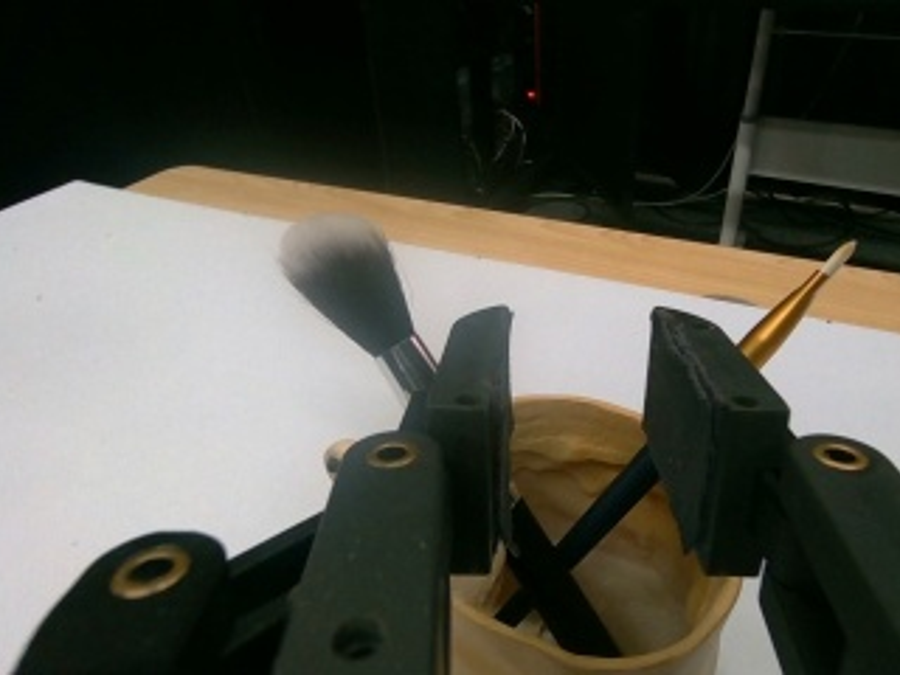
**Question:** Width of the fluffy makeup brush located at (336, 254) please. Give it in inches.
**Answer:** 0.7in

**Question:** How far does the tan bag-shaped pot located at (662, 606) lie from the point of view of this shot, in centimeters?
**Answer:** 18.1cm

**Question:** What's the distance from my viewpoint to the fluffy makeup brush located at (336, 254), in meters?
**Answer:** 0.132m

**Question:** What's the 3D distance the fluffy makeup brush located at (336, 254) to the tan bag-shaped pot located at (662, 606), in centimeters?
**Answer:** 13.6cm

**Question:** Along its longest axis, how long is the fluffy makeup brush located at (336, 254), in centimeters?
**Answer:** 3.8cm

